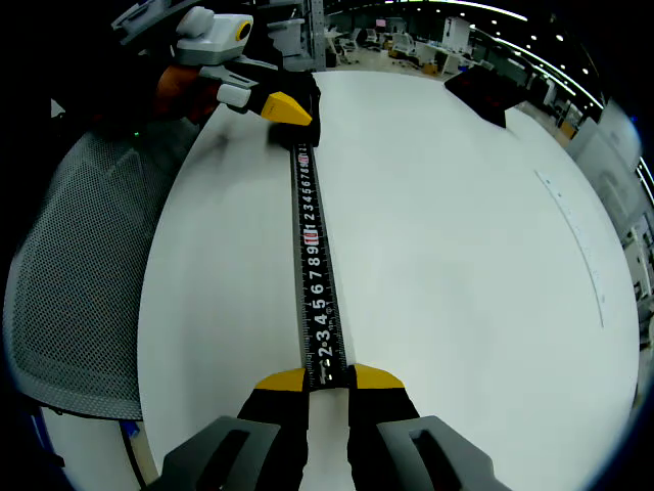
Along the camera's viewing axis, the black tape measure is 0.11m out.
To grasp the black tape measure, the gripper must open about 0.02m.
